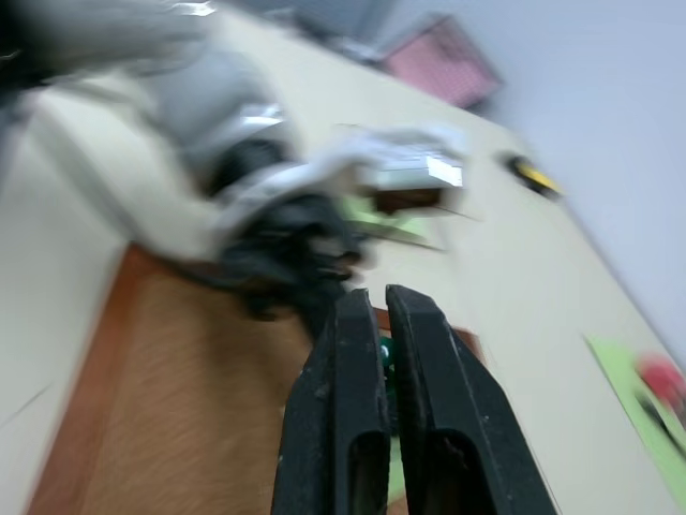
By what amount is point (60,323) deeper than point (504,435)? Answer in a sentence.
It's 0.166m deeper.

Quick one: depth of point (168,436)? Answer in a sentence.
I'd say 0.213m.

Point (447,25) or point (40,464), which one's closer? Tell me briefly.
Point (40,464).

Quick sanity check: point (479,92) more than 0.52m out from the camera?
Yep

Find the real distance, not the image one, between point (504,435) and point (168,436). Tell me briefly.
0.199m or so.

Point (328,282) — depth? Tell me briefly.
Maybe 0.202m.

